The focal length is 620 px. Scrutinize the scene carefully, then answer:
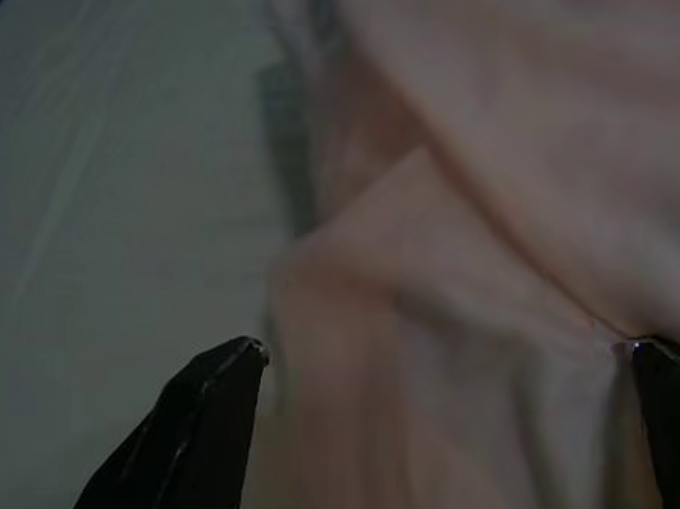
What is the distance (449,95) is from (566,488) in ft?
0.264

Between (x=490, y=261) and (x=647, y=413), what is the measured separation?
39 mm

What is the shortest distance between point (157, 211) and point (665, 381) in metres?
0.337

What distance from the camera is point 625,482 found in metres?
0.095

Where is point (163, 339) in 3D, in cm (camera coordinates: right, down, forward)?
(-8.7, 4.3, 32.6)

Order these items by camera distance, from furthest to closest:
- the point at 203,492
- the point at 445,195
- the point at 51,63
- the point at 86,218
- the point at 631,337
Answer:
the point at 51,63 > the point at 86,218 > the point at 445,195 > the point at 631,337 > the point at 203,492

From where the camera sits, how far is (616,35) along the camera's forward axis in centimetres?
12.0

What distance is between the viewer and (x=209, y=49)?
0.472 metres

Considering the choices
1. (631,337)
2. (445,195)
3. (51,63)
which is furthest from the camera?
(51,63)

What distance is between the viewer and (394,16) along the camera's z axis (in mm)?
153

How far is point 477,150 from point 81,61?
1.526ft

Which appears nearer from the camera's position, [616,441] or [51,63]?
[616,441]

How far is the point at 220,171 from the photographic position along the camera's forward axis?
1.283 feet

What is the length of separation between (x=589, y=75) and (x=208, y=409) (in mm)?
93

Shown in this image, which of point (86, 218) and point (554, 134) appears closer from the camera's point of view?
point (554, 134)

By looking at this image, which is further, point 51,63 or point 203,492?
point 51,63

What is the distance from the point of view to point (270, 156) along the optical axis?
38.5 centimetres

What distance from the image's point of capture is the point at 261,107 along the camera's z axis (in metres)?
0.415

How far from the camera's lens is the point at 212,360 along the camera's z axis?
10.4 centimetres

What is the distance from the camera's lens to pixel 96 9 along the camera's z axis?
55.3 cm

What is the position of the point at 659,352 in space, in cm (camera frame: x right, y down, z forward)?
(5.2, 1.6, 9.6)

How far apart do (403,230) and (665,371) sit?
0.059 metres

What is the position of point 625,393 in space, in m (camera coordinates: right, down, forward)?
(0.049, 0.024, 0.102)
